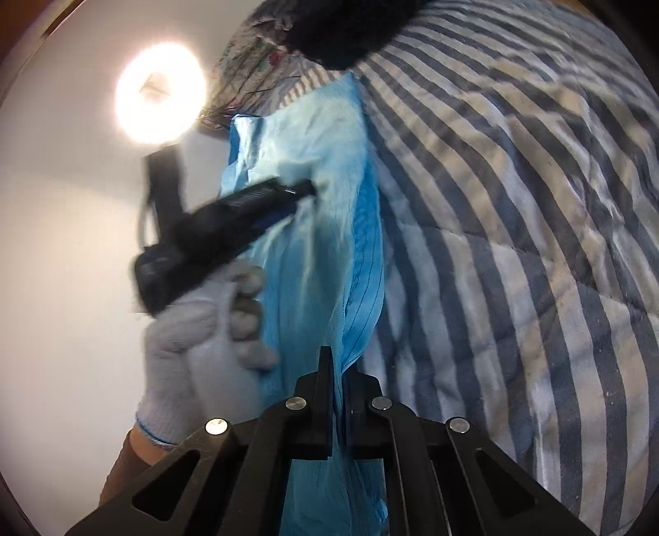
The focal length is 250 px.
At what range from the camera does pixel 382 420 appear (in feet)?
0.23

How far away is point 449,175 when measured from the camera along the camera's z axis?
0.13 meters

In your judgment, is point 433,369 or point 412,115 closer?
point 433,369

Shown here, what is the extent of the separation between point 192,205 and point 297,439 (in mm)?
991

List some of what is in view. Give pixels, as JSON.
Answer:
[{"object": "ring light", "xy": [161, 93]}, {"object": "white glove", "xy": [197, 351]}]

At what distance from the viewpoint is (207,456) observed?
49mm

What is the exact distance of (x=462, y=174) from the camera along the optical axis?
127 mm

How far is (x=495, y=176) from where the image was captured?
10.9cm

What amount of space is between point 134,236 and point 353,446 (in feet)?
2.97

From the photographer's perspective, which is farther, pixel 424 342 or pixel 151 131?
pixel 151 131

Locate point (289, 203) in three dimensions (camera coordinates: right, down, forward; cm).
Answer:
(-3.0, -5.7, 17.9)

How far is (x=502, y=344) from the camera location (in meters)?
0.10

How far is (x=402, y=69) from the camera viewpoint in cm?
17.8

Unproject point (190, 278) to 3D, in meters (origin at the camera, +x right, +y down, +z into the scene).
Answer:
(-0.082, -0.002, 0.131)

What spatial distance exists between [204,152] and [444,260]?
4.005 feet

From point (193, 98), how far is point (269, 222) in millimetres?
644

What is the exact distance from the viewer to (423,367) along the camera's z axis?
128 millimetres

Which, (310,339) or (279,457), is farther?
(310,339)
